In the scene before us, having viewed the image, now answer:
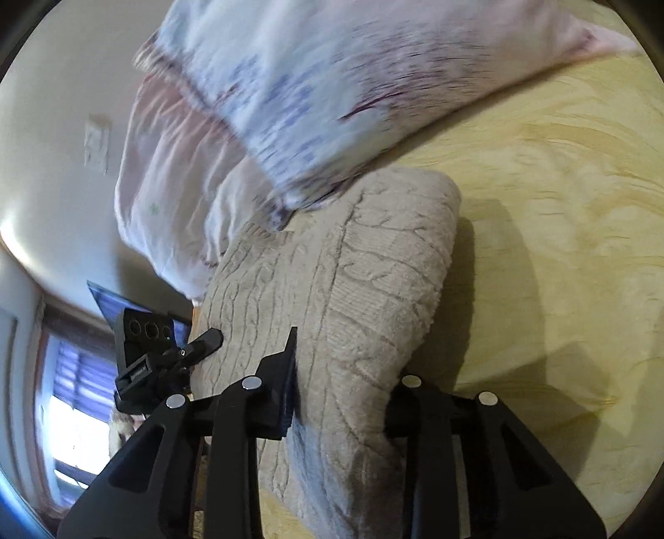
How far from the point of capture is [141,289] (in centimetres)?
86.7

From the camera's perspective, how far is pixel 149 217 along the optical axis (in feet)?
1.230

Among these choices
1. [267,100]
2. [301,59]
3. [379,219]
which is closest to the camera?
[379,219]

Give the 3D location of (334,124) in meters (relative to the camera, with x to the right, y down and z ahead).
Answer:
(0.002, -0.129, 0.201)

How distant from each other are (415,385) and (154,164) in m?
0.442

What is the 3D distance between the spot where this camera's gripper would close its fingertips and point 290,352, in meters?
0.033

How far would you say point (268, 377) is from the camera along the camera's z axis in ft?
0.283

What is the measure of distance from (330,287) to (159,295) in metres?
1.119

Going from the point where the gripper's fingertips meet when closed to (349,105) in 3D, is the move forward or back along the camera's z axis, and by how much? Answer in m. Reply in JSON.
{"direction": "forward", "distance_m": 0.053}

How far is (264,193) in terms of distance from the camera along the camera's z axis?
337mm

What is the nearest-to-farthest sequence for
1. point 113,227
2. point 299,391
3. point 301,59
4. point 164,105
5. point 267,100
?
point 299,391, point 301,59, point 267,100, point 164,105, point 113,227

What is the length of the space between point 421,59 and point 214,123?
0.280 m

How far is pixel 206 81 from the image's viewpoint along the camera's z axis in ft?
0.718

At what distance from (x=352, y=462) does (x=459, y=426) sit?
3.6 centimetres

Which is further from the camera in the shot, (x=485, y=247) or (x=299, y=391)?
(x=485, y=247)

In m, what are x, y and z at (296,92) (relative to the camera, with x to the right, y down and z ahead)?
(-0.031, -0.156, 0.185)

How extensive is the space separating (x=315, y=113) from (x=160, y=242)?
394 millimetres

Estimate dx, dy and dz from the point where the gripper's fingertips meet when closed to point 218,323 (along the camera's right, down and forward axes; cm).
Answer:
(-9.7, 0.9, 7.0)

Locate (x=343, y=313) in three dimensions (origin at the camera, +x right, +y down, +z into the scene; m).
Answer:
(0.005, 0.017, 0.098)

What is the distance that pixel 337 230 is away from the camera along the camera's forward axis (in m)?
0.128

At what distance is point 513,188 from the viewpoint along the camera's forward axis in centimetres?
12.3

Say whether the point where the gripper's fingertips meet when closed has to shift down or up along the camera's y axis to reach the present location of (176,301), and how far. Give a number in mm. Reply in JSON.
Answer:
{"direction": "down", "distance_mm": 107}

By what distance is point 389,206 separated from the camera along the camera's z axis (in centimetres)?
11.8

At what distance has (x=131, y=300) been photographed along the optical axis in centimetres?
81.9

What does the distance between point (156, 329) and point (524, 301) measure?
1.166 ft

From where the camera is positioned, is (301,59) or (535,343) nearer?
(535,343)
